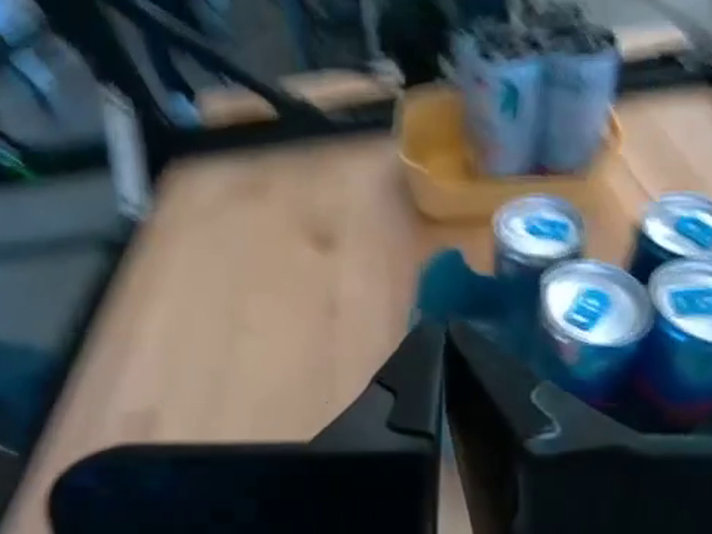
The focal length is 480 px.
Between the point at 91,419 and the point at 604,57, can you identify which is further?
the point at 91,419

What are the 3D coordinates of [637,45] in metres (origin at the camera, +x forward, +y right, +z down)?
(0.667, 0.414, -0.327)

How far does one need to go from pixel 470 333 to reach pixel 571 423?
36mm

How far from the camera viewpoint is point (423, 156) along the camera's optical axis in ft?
1.797

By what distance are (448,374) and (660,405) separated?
203 millimetres

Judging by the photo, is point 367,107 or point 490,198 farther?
point 367,107

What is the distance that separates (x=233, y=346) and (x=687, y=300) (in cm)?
35.3

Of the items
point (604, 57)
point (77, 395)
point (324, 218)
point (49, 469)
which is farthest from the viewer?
point (324, 218)

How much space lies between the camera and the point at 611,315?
0.220 m

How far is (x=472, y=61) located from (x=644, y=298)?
25.9 cm

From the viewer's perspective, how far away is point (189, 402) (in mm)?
409

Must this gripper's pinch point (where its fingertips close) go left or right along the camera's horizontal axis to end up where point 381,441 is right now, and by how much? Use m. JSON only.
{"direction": "left", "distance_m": 0.017}

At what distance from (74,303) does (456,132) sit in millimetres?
452

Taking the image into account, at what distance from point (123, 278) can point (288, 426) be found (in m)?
0.280

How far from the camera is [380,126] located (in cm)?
63.9

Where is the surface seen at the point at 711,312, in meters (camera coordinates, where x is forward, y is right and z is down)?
(0.209, 0.166, 0.021)

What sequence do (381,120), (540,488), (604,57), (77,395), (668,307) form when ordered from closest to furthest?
(540,488), (668,307), (604,57), (77,395), (381,120)

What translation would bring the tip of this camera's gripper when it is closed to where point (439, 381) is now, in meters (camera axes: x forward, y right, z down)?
(-0.032, -0.007, 0.000)

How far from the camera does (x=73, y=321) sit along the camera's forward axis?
1.667 feet

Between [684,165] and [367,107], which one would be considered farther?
[367,107]

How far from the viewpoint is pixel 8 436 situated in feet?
1.235

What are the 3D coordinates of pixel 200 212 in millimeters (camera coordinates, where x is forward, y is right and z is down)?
(595, -184, -65)

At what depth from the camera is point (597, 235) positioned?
1.432 ft

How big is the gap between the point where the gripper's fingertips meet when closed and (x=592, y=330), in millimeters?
143

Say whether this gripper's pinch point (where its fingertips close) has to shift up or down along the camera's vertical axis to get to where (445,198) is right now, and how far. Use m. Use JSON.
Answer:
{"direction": "up", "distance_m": 0.086}

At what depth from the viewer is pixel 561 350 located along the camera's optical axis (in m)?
0.226

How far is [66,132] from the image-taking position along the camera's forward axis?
76.8 cm
